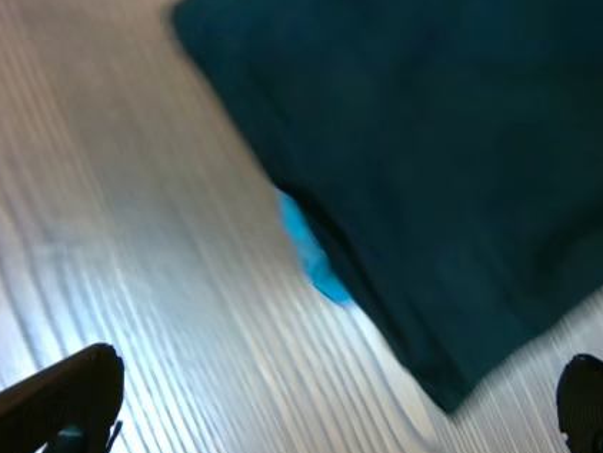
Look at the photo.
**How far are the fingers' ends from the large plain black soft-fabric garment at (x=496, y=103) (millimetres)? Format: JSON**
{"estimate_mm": 226}

